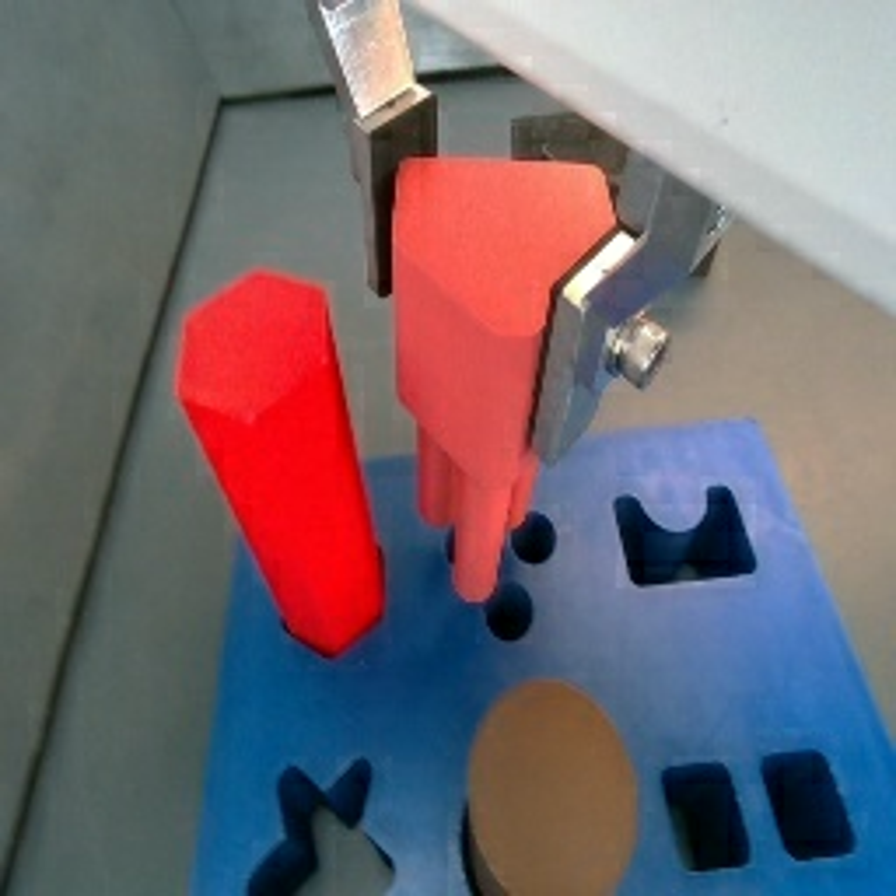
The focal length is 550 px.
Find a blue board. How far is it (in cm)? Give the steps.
Pixel: (736, 691)
Opposite edges: (225, 658), (855, 658)
Apparent size = 855 - 225 = 630 px
Physical size ≈ 22.9 cm
Distance from the camera = focal length × physical size / apparent size = 550 × 22.9 / 630 = 20.0 cm
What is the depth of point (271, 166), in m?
0.455
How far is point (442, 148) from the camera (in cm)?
45.3
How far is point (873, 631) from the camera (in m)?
0.248
